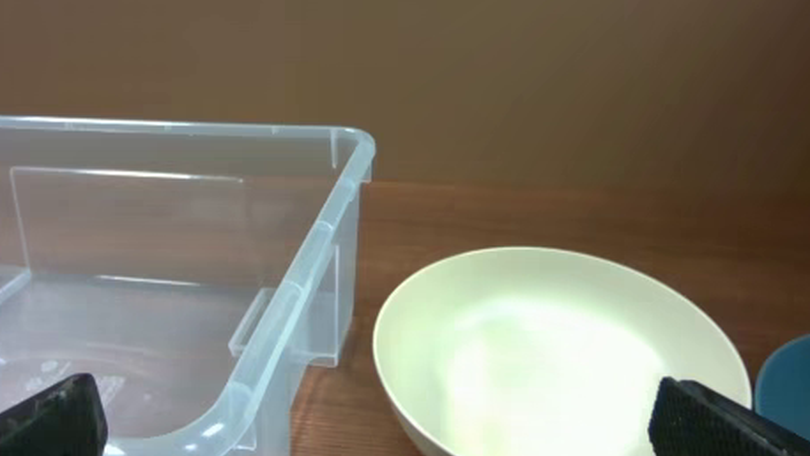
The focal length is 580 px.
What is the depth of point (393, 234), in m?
0.532
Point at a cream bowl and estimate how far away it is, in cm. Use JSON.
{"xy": [533, 338], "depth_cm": 39.4}
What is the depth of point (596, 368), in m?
0.367
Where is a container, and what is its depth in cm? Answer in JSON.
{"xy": [117, 250], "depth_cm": 45.3}
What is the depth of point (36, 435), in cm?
7.6
